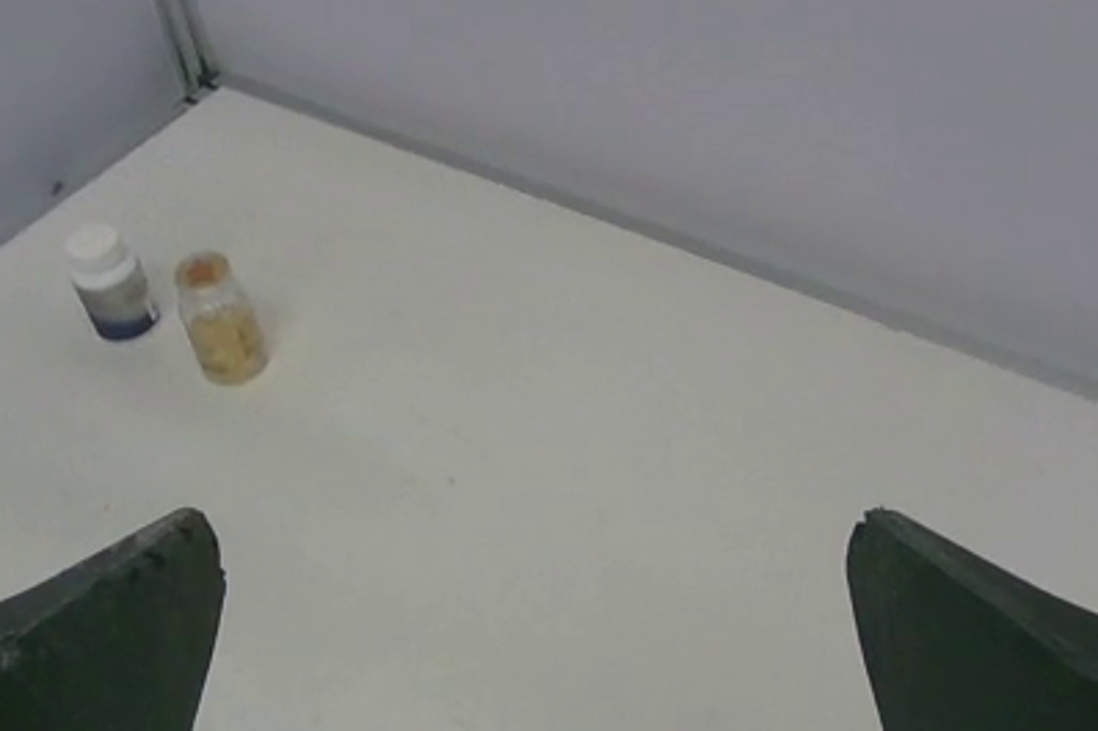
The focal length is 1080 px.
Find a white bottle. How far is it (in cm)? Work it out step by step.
Location: (111, 282)
Opposite edges: (83, 226), (137, 335)
Size in the image = sqrt((137 - 83)^2 + (335 - 226)^2) = 122 px
Physical size: about 9.1 cm
Distance from the camera = focal length * physical size / size in the image = 1080 * 9.1 / 122 = 80.6 cm
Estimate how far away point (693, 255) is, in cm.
88.8
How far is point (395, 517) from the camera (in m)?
0.718
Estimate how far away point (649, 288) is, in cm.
85.3
